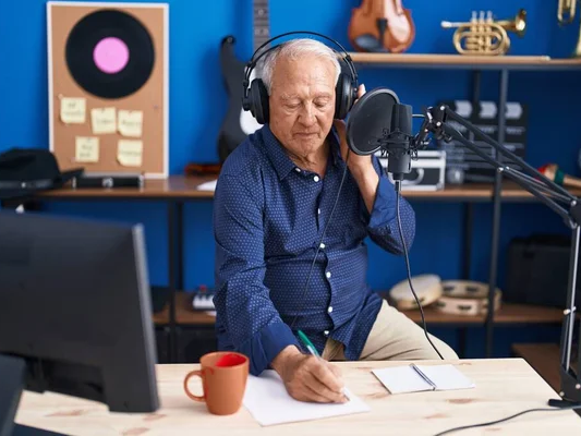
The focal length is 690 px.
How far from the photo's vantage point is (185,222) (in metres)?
2.95

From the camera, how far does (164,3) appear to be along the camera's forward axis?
2.78 meters

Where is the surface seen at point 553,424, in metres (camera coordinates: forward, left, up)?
(1.09, -0.42, -0.33)

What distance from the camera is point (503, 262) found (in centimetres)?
299

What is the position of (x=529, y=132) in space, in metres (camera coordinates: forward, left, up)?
(2.94, -1.03, 0.37)

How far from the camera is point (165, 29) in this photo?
278cm

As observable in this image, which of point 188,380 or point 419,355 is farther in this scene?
point 419,355

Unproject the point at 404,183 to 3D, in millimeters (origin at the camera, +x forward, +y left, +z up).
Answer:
(2591, -432, 130)

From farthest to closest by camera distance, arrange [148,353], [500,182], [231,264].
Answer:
[500,182] > [231,264] > [148,353]

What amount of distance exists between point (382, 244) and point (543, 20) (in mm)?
1528

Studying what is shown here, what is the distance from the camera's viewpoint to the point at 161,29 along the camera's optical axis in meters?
2.79

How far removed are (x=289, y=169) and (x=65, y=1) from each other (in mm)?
1538

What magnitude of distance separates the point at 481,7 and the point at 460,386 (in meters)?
2.03

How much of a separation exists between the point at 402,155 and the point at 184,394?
57cm

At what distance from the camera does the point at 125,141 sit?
2844 millimetres

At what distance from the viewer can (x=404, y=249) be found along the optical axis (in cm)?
166

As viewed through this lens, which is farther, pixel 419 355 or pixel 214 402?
pixel 419 355

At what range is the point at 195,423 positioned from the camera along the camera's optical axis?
42.4 inches

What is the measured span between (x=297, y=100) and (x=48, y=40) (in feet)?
4.96

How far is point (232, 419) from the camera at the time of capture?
1092 mm

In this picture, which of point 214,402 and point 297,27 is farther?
point 297,27

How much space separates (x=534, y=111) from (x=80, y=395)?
98.3 inches

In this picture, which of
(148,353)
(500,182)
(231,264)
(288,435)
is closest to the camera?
(148,353)
